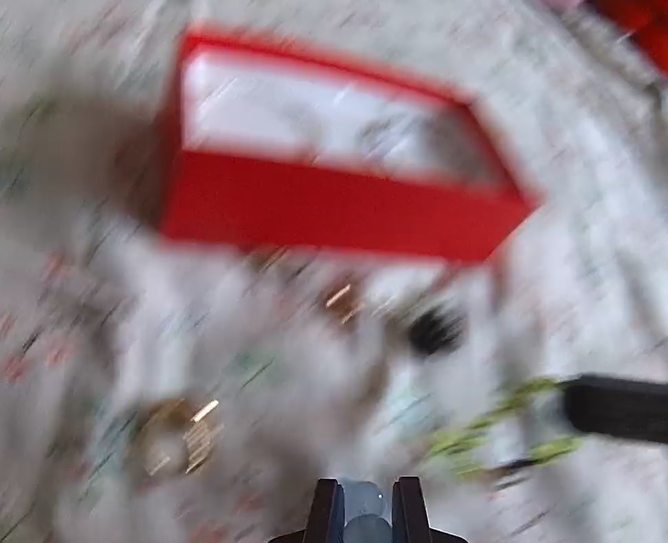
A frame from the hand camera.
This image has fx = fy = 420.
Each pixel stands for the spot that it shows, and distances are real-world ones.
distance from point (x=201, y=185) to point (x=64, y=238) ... 6.2 cm
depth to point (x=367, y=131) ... 25.5 cm
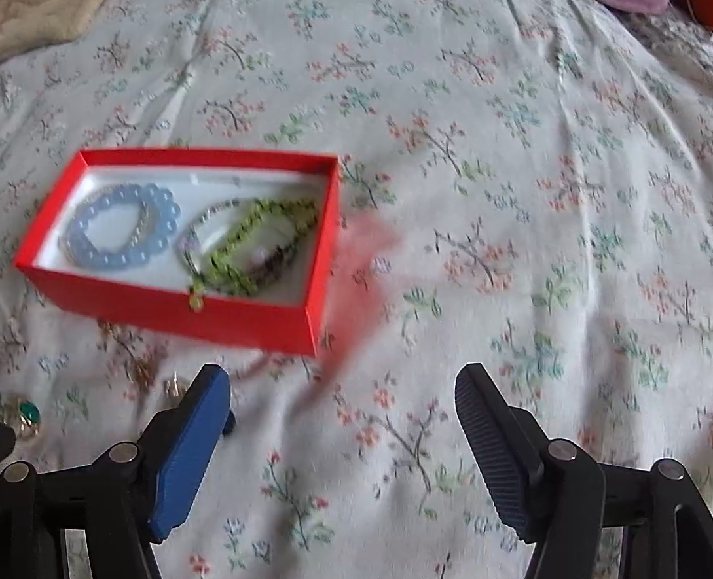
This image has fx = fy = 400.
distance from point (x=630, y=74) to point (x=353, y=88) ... 28.1 cm
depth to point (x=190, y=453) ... 8.3 cm
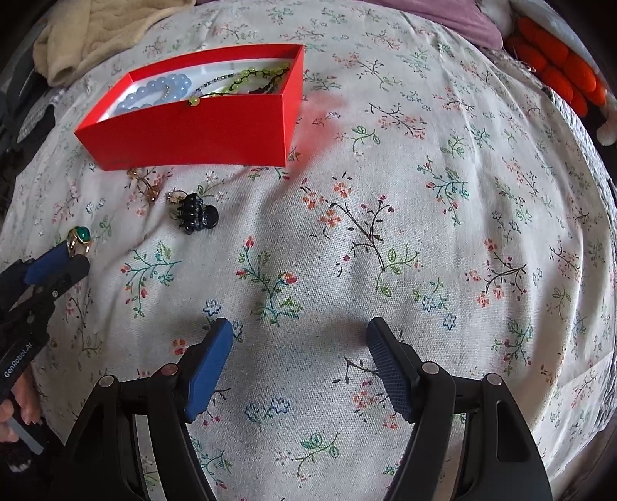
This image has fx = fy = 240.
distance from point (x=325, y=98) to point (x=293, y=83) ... 6.8 cm
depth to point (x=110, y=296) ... 11.8 cm
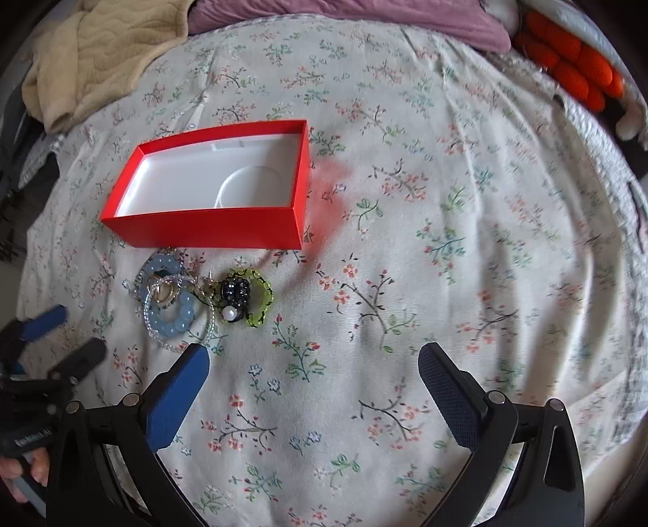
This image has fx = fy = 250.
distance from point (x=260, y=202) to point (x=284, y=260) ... 4.9 cm
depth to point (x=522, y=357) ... 14.5 cm
